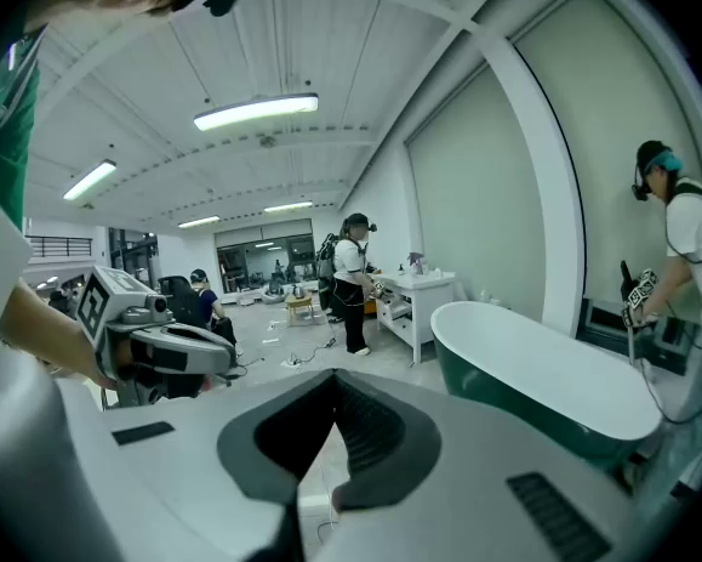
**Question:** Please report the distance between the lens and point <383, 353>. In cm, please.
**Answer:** Roughly 192.7 centimetres

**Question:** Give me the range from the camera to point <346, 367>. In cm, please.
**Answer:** Roughly 175.1 centimetres

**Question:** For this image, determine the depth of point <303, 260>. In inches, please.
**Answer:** Roughly 174.2 inches

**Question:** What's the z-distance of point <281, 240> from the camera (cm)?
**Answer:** Roughly 427.8 centimetres

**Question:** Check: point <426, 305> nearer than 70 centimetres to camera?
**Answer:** No

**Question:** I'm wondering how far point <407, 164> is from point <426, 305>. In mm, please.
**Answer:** Roughly 1876 millimetres

